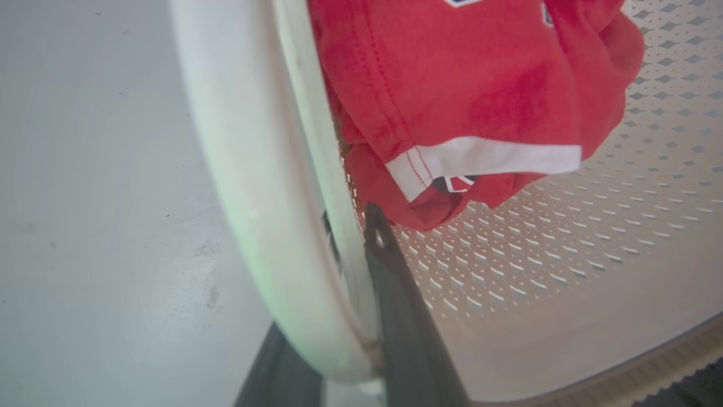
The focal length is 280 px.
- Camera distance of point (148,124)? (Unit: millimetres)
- Roughly 223 millimetres
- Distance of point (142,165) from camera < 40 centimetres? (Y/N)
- Y
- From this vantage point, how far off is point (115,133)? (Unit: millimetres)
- Roughly 222 millimetres
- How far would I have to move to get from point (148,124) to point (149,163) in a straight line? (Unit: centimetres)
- Roughly 3.2 centimetres
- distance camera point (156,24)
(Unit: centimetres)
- Roughly 21.2 centimetres
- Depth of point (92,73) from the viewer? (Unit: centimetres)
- Roughly 21.4 centimetres
